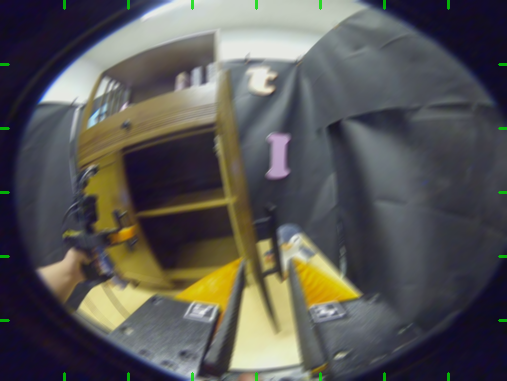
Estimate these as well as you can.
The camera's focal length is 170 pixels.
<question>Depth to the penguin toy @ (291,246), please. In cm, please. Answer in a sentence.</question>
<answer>The depth is 52.9 cm.</answer>
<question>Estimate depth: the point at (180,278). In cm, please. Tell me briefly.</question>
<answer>Close to 49.8 cm.</answer>
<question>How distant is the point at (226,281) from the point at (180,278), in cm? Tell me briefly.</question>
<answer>Looks like 55.1 cm.</answer>
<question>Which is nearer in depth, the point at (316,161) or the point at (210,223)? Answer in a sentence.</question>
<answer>The point at (210,223) is nearer.</answer>
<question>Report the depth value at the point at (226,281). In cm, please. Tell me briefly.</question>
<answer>Roughly 10.1 cm from the viewpoint.</answer>
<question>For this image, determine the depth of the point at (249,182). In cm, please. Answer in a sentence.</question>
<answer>It's 107.2 cm away.</answer>
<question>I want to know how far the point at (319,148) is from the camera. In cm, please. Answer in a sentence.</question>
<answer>I'd say 104.2 cm.</answer>
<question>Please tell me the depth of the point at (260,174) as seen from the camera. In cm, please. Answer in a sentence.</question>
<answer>It's roughly 106.2 cm from the lens.</answer>
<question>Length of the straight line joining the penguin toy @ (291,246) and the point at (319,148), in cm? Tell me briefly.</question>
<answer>Approximately 80.2 cm.</answer>
